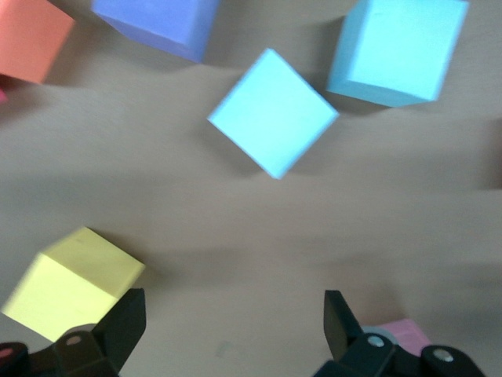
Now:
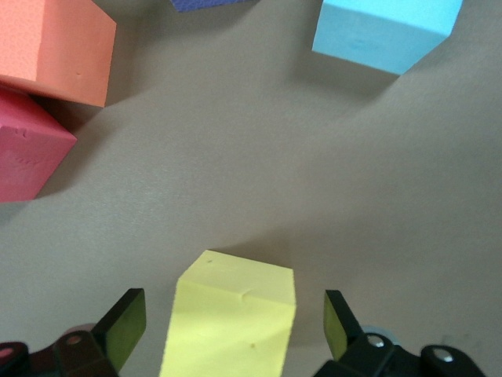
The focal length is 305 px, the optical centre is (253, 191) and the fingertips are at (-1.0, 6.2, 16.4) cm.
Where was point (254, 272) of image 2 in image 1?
[108, 259]
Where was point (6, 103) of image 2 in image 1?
out of view
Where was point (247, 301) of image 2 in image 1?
[84, 283]
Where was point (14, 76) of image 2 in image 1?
out of view
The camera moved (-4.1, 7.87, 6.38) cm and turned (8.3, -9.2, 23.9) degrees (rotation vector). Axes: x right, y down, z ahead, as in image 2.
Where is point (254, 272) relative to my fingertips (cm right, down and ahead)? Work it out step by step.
In image 1: (108, 259)
Lens distortion: small
Corrected for the turn = (108, 259) rotated by (-8.3, 9.2, -23.9) degrees = (205, 345)
Parallax in y = 345 - 272 = 73 px
Pixels from centre = 345 - 191 = 154 px
Depth = (focal length · move down - pixels from centre · move ahead) / parallax = (305 · 7.87 - 154 · 6.38) / 73 = (2400.35 - 982.52) / 73 = 1417.83 / 73 = 19.4 cm
Right of the camera = (x - centre x) · depth / focal length = (254 - 253) · 19.4 / 305 = 0.1 cm
Down from the camera = (y - centre y) · depth / focal length = (272 - 191) · 19.4 / 305 = 5.2 cm
From the fingertips = (right, down, depth) - fingertips = (0.1, 5.2, 19.4) - (-1.0, 6.2, 16.4) = (1.1, -1.0, 3.0) cm
Between the fingers? no
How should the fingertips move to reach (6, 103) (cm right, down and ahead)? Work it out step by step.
In image 1: out of view, so can't triangulate
Estimated depth ≈ 18.6 cm
Right of the camera ≈ -15.2 cm
Down from the camera ≈ -5.5 cm
From the fingertips = (right, down, depth) - fingertips = (-15.2, -5.5, 18.6) - (-1.0, 6.2, 16.4) = (-14.2, -11.7, 2.2) cm
Between the fingers? no
